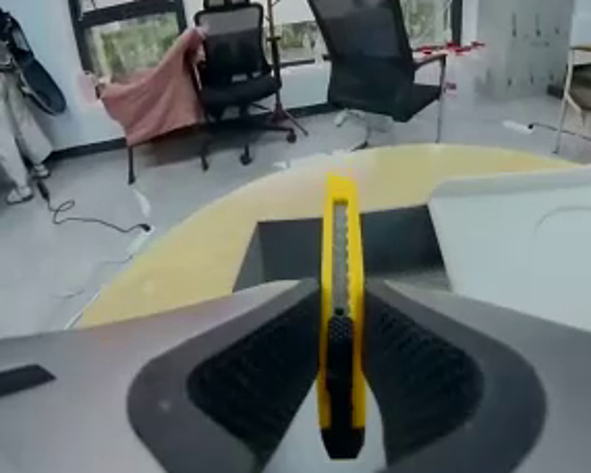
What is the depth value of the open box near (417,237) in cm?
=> 23
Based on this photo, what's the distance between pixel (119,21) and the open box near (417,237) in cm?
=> 301
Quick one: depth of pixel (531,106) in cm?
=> 205
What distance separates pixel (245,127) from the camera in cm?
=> 234
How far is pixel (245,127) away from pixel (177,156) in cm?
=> 57
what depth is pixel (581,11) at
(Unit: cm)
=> 165
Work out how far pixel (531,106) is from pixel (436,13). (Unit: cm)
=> 136
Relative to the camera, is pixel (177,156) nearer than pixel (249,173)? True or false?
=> false
